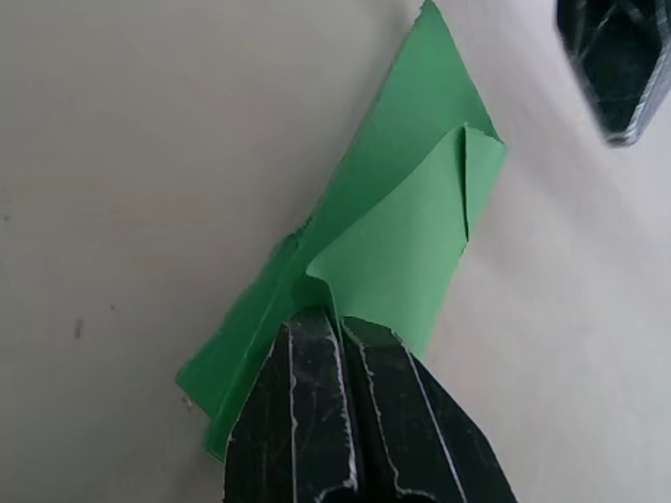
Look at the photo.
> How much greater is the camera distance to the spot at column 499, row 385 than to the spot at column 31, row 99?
0.063 m.
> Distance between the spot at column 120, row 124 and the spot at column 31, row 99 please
0.014 m.
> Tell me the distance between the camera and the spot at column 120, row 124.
0.095 m.
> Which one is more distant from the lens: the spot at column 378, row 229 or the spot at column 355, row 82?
The spot at column 355, row 82.
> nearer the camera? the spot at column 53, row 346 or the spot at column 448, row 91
The spot at column 53, row 346.
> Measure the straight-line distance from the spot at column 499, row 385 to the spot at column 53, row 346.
0.111 m.
